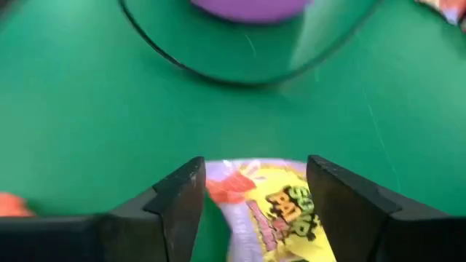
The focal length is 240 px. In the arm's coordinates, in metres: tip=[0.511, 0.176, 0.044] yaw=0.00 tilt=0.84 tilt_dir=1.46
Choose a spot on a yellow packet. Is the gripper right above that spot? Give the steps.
Yellow packet: pixel (255, 178)
Going straight down, the gripper lands at: (245, 183)
Error right in the image ≈ 0.006 m
Error up in the image ≈ 0.003 m
Image right, in the arm's axes = (cos(yaw), sin(yaw)) = (cos(0.00), sin(0.00)) = (1.000, 0.000)
Image up, in the arm's axes = (-sin(yaw), cos(yaw)) = (0.000, 1.000)
Move = error right × image right + error up × image up = 0.006 × (1.000, 0.000) + 0.003 × (0.000, 1.000) = (0.006, 0.003) m
New position = tip + move = (0.511, 0.176) + (0.006, 0.003) = (0.517, 0.179) m
Distance to move = √(0.006² + 0.003²) = 0.007 m
Lined up (within 0.02 m)? 0.007 < 0.02, so yes
